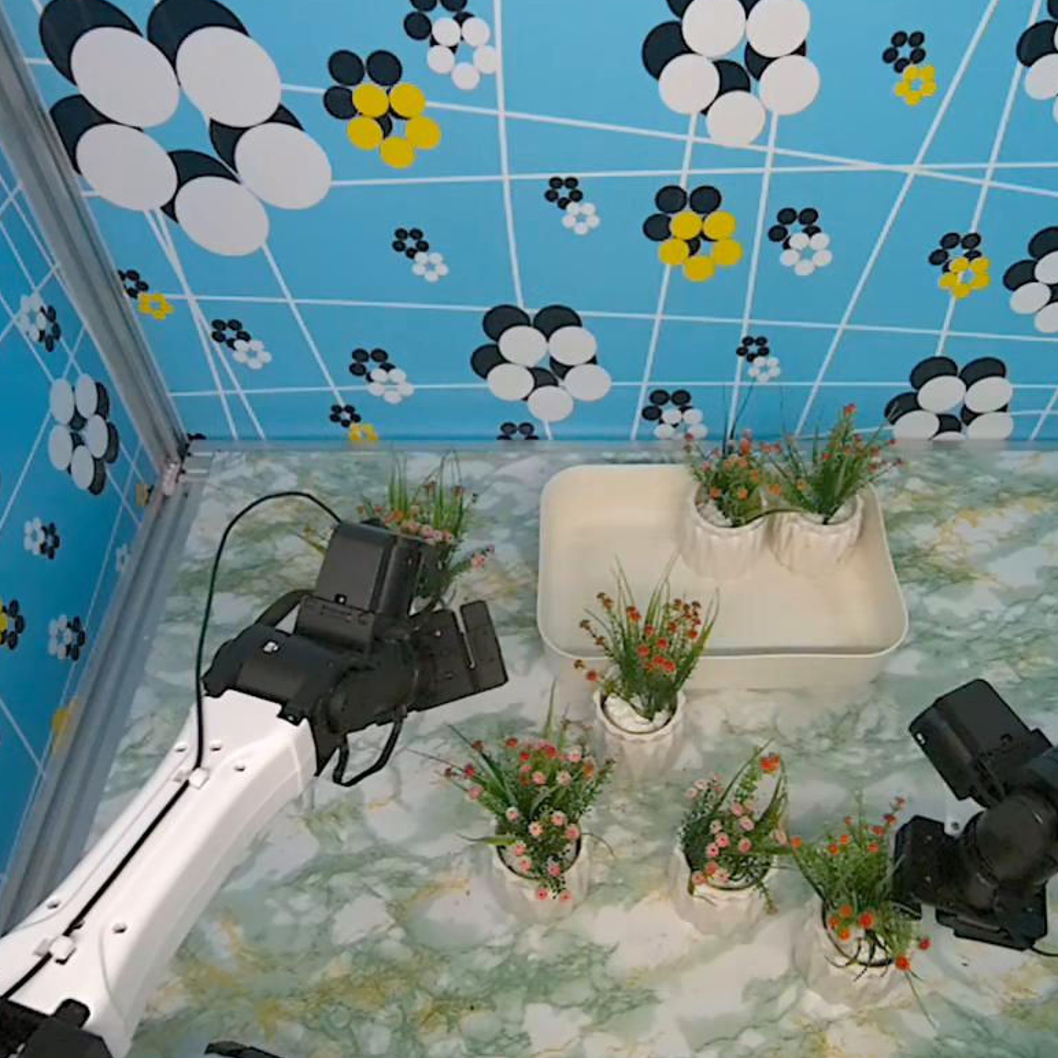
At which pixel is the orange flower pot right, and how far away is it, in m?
(851, 454), 1.031 m
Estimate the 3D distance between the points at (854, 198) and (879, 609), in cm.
42.6
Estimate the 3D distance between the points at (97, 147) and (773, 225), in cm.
66.8
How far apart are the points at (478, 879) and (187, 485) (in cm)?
62.7
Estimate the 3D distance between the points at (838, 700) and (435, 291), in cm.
60.8
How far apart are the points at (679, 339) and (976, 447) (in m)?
0.408
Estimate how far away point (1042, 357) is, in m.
1.166
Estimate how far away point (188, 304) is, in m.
1.116
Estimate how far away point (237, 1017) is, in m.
0.827
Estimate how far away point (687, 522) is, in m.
1.074
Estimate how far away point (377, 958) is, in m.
0.852
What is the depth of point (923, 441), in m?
1.261
